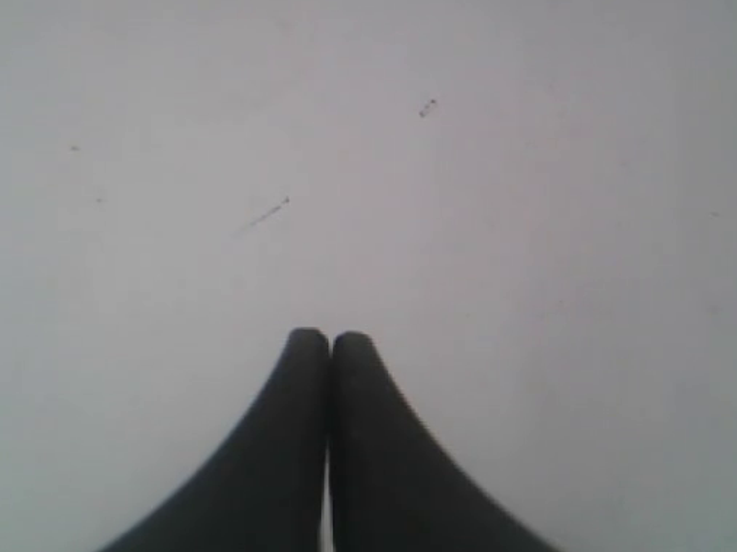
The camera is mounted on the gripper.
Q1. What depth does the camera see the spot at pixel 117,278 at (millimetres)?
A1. 244 millimetres or so.

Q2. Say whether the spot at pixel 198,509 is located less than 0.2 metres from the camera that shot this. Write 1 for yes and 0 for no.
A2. 1

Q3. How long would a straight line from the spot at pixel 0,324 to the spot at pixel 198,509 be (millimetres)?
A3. Looks like 195 millimetres.

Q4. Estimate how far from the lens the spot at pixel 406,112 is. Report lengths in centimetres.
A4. 25.9 centimetres.

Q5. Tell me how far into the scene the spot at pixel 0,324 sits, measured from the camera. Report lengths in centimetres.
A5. Around 23.9 centimetres.

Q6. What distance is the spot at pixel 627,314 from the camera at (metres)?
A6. Estimated at 0.252 metres.

